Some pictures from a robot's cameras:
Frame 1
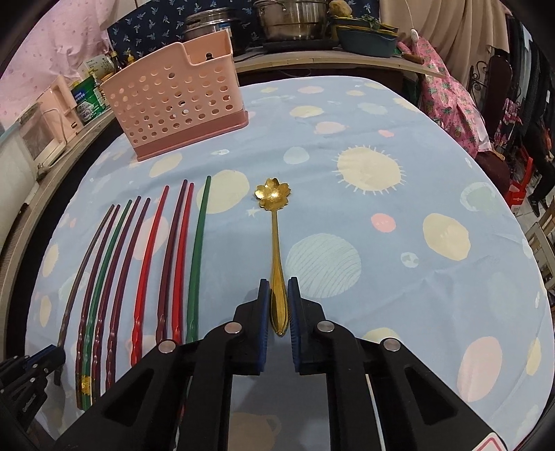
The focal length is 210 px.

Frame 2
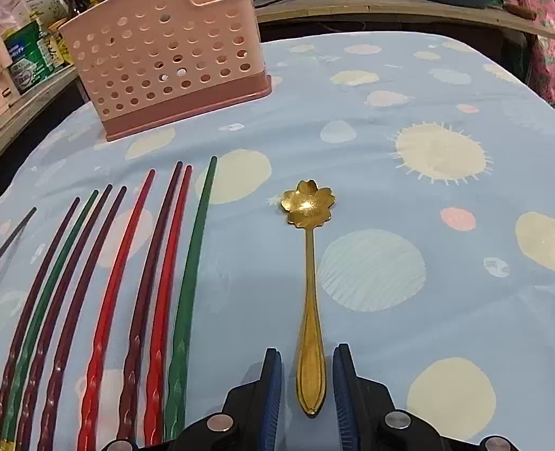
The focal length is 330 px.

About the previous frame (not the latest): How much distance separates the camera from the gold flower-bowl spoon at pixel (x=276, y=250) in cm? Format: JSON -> {"answer_cm": 14.6}
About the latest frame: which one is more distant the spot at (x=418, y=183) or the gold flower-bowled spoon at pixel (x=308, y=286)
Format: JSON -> {"answer": "spot at (x=418, y=183)"}
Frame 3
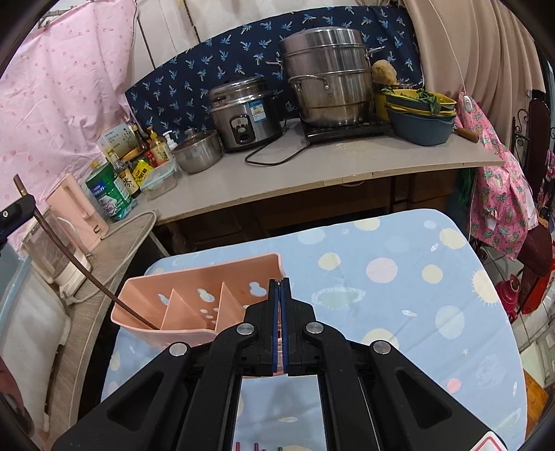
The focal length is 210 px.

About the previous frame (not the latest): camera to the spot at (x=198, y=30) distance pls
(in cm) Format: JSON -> {"answer_cm": 25.4}
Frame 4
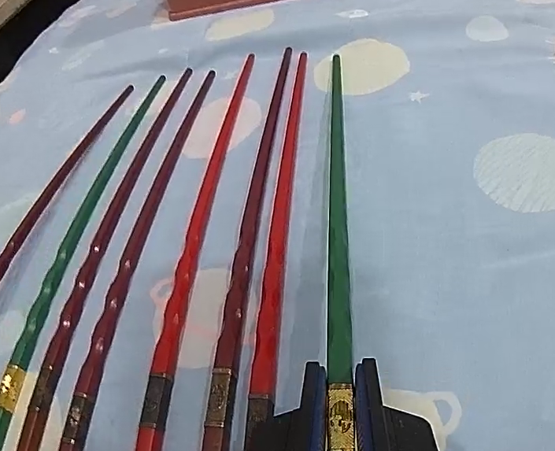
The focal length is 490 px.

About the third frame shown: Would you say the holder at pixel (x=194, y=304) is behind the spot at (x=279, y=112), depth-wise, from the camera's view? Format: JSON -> {"answer": false}
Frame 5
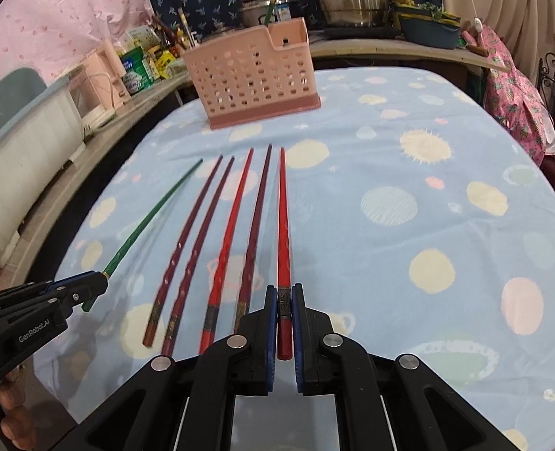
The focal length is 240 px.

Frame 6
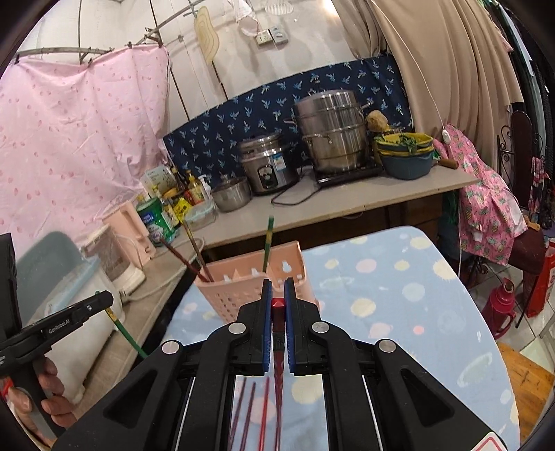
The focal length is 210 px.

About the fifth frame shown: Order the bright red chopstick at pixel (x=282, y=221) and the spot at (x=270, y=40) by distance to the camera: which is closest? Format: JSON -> {"answer": "bright red chopstick at pixel (x=282, y=221)"}
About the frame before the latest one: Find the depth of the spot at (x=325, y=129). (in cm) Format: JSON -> {"answer_cm": 29.2}
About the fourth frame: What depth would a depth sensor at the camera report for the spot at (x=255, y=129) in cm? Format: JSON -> {"answer_cm": 24.1}
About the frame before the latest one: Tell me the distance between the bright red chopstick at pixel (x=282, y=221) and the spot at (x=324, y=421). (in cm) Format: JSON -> {"answer_cm": 15.1}
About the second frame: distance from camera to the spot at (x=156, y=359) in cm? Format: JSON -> {"answer_cm": 13.4}
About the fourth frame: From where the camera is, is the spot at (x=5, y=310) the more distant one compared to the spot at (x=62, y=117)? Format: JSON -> {"answer": false}
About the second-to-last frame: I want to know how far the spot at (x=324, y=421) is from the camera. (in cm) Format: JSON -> {"answer_cm": 10.4}
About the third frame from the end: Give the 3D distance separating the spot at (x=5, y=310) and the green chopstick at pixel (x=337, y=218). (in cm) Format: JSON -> {"answer_cm": 16.6}
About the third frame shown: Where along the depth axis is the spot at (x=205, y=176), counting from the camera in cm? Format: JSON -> {"answer_cm": 67.8}
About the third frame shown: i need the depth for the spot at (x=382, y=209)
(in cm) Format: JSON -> {"answer_cm": 66.0}
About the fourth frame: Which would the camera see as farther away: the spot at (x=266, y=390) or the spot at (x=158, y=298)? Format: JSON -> {"answer": "spot at (x=158, y=298)"}
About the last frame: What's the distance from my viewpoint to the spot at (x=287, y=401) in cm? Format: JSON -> {"answer_cm": 25.0}
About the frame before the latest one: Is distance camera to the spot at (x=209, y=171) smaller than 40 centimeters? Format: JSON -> {"answer": true}
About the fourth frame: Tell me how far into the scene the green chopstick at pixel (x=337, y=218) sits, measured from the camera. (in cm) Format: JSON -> {"answer_cm": 18.6}
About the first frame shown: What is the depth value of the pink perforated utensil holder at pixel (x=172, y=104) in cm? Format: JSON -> {"answer_cm": 21.6}
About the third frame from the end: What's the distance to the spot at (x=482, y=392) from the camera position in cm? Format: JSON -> {"answer_cm": 12.9}
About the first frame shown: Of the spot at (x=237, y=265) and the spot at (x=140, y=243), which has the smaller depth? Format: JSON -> {"answer": "spot at (x=237, y=265)"}
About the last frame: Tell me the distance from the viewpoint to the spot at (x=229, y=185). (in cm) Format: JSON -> {"answer_cm": 92.0}
